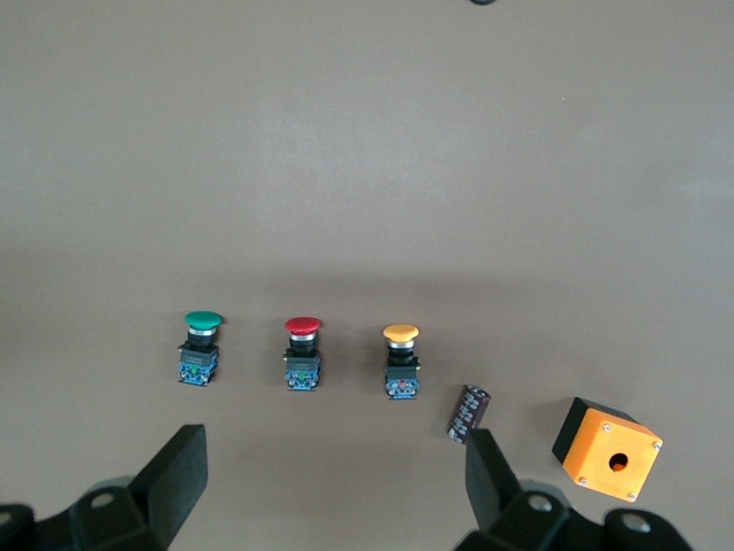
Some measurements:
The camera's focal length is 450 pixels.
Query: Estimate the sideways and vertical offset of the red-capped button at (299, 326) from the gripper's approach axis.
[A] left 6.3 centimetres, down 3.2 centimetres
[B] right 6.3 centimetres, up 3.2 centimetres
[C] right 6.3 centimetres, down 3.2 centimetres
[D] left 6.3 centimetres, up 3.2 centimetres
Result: [A]
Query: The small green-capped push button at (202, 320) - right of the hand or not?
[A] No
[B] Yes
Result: [A]
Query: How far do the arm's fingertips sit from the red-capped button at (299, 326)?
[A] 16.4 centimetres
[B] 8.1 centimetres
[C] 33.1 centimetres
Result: [C]
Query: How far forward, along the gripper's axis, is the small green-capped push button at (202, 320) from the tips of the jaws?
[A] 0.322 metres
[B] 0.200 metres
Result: [A]
